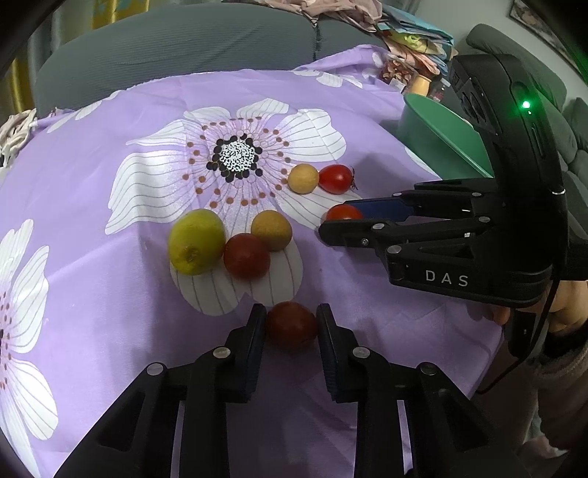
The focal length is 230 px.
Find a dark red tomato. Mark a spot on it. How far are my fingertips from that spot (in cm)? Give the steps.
Where the fingertips would meet: at (292, 310), depth ≈ 13.1 cm
Dark red tomato: at (291, 324), depth ≈ 10.9 cm
Ahead = object depth − fingertip depth = 10.9 − 13.1 = -2.2 cm
Right of the fingertips ≈ 0.0 cm
Down from the fingertips ≈ 0.2 cm
Distance = √(ahead² + right² + down²) = √((-2.2)² + 0.0² + 0.2²) = 2.2 cm
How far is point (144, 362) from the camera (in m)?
0.083
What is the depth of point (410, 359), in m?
0.113
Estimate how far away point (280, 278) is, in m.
0.144
